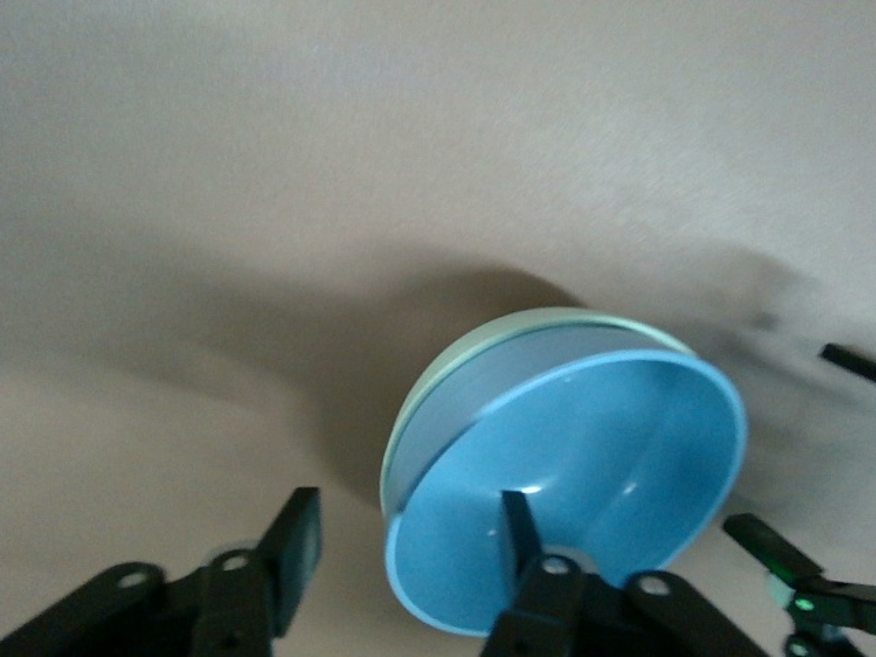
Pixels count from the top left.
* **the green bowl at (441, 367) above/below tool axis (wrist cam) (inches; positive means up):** 2.0
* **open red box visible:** no
